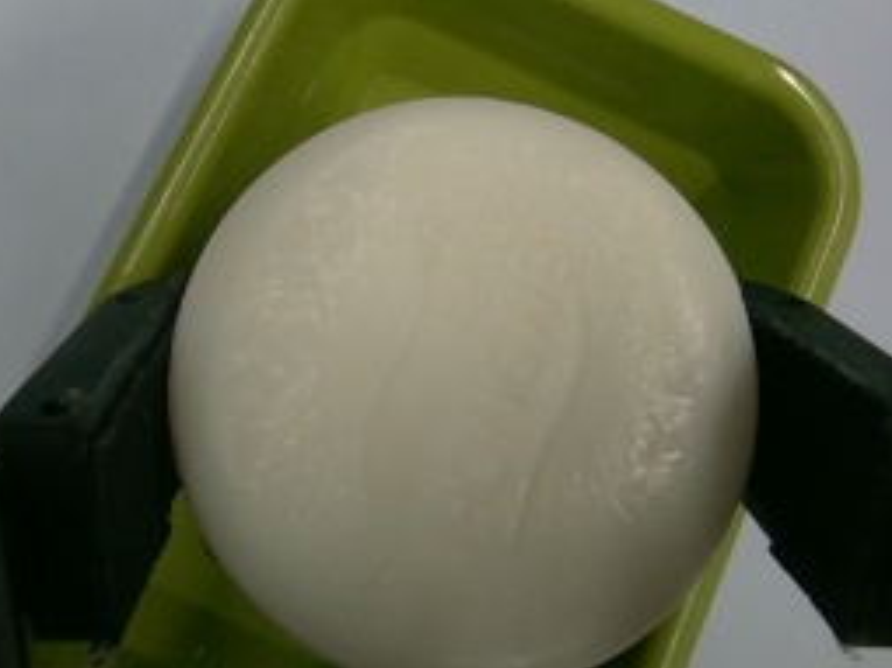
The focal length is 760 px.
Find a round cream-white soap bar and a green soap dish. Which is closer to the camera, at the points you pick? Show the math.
Round cream-white soap bar: pixel (466, 372), depth ≈ 7.3 cm
Green soap dish: pixel (414, 5), depth ≈ 13.1 cm
Depths: 7.3 < 13.1
Closer to the camera: round cream-white soap bar
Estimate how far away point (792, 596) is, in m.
0.139
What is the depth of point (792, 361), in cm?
8.0
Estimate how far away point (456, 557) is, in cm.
7.1
